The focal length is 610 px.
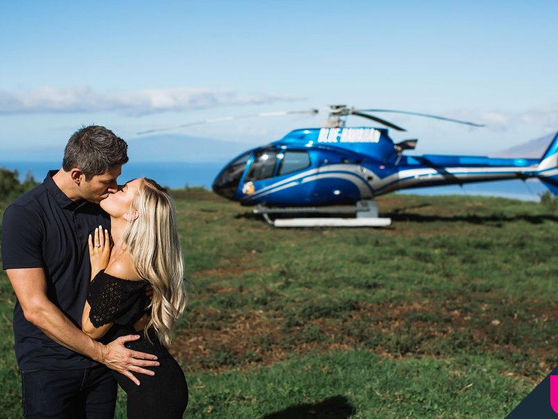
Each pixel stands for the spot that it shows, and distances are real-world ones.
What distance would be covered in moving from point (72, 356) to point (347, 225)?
1164 cm

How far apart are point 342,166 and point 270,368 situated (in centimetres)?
908

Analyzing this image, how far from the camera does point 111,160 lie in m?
2.77

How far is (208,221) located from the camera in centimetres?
1508

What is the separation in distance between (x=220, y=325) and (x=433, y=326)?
8.27 ft

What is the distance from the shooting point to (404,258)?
423 inches

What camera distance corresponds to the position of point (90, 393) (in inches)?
121

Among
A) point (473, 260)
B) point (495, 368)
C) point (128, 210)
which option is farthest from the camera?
point (473, 260)

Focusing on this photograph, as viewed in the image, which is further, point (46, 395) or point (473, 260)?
point (473, 260)

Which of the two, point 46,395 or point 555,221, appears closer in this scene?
point 46,395

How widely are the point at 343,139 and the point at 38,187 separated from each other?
40.2 ft

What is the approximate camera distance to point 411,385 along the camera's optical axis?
5415mm

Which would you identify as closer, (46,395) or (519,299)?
(46,395)

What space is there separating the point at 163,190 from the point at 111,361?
82 cm

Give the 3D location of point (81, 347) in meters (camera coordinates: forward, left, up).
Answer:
(2.77, 0.89, -0.62)

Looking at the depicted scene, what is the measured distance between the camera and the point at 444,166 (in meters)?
14.9

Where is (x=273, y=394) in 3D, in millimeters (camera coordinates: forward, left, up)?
(5244, 50, -1585)

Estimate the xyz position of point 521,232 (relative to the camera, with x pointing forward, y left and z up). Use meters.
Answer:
(13.74, -5.50, -0.53)

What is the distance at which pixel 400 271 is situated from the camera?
9.67 metres

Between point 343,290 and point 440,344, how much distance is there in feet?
7.02

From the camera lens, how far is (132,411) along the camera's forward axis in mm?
2830

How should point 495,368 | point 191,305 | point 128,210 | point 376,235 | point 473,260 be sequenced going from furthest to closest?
1. point 376,235
2. point 473,260
3. point 191,305
4. point 495,368
5. point 128,210

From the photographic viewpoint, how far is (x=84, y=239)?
298 cm
